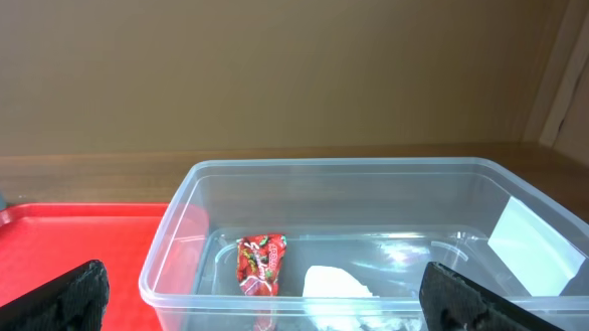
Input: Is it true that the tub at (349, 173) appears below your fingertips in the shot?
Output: No
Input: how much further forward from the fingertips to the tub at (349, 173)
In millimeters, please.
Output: 232 millimeters
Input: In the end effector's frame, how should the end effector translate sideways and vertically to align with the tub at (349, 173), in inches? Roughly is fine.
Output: Right: 3 inches, then down: 3 inches
